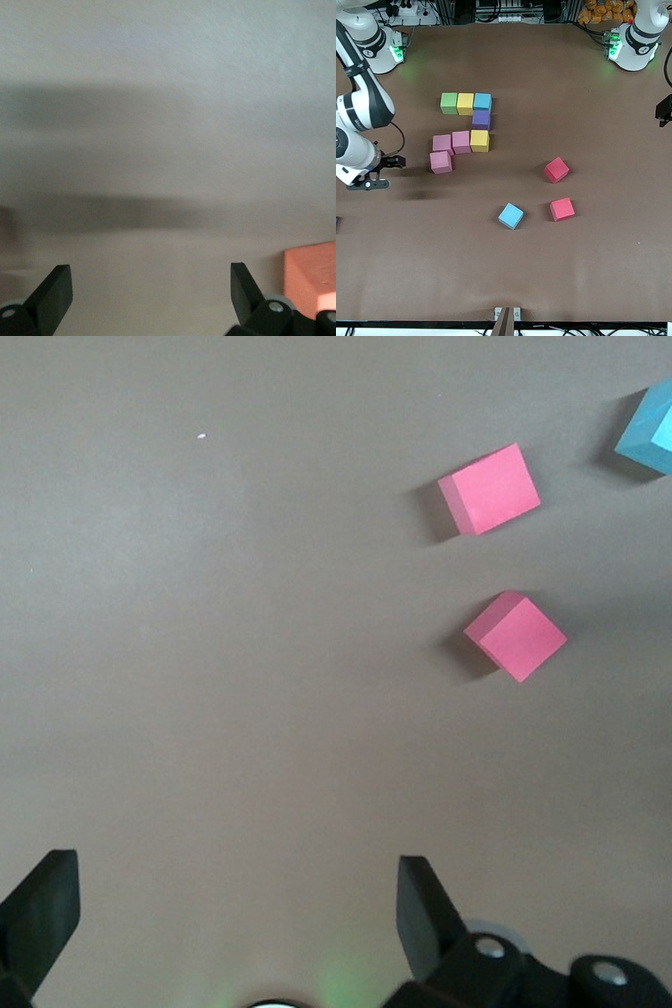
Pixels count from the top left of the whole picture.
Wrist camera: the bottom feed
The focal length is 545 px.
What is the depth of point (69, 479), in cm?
56.1
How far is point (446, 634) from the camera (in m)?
0.576
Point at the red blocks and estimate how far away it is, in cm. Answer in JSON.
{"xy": [490, 487], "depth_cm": 48.0}
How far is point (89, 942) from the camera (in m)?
0.708
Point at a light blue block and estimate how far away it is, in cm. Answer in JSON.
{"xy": [671, 423], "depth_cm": 45.9}
